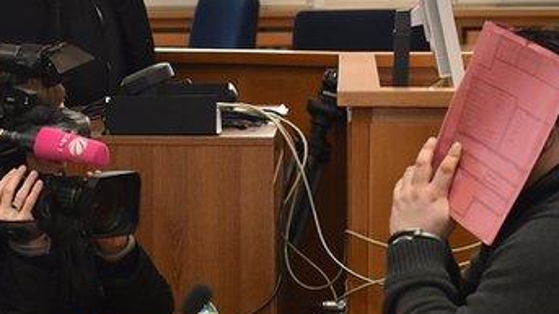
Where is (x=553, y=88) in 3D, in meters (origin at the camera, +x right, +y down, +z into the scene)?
(0.37, -0.09, 1.94)

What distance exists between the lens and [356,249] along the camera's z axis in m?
2.53

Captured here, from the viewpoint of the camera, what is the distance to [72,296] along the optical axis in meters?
2.38

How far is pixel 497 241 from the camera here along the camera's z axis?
6.68ft

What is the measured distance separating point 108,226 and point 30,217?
0.14m

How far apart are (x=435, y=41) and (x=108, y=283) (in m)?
0.86

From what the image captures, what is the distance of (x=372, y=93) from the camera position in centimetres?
249

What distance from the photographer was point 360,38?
5183mm

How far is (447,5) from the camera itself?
9.20ft

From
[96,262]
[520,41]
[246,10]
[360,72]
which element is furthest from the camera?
[246,10]

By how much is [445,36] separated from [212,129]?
1.65 ft

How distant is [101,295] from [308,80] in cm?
160

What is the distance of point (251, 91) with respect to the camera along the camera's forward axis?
3.94 meters

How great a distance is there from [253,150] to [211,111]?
11cm

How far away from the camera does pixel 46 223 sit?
84.9 inches

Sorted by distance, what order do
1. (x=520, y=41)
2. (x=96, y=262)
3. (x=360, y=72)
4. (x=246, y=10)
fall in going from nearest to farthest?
1. (x=520, y=41)
2. (x=96, y=262)
3. (x=360, y=72)
4. (x=246, y=10)

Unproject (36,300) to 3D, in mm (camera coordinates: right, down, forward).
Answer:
(-401, 237, 2282)

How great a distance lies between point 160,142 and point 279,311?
1.48ft

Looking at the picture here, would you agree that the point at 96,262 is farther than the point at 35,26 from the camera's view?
No

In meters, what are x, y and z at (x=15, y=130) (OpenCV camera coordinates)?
(-0.41, -0.04, 2.16)

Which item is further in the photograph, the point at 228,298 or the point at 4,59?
the point at 228,298

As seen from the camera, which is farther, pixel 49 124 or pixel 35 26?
pixel 35 26

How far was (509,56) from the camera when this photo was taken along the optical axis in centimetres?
201
